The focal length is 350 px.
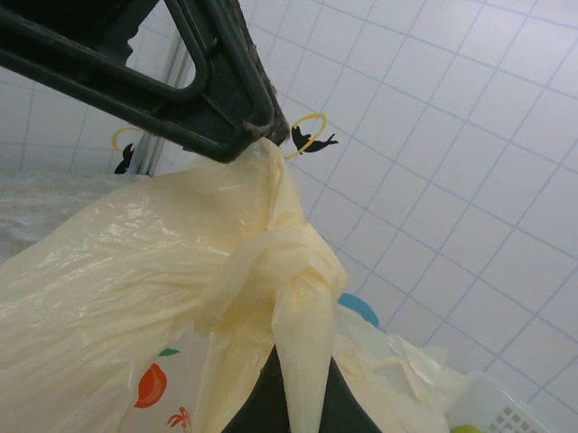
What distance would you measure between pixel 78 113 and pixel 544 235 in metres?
0.781

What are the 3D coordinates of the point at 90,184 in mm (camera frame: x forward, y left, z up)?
(639, 367, 59)

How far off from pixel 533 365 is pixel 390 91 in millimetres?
427

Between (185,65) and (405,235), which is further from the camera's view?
(185,65)

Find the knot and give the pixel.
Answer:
(272, 257)

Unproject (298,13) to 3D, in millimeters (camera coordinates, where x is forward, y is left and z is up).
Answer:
(603, -10, 350)

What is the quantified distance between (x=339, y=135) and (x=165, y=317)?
0.480 meters

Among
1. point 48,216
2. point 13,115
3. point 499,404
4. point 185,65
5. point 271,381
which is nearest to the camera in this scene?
point 271,381

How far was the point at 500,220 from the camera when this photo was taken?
1.538 ft

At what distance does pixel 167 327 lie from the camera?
6.10 inches

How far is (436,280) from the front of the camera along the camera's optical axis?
0.515 meters

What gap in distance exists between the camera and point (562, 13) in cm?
42.3

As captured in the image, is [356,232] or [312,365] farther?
[356,232]

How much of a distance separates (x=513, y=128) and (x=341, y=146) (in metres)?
0.241

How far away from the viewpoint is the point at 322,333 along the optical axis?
0.270 feet

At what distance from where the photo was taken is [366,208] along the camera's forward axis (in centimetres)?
56.5

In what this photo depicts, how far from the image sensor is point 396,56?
525mm

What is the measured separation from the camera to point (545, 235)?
1.455 feet
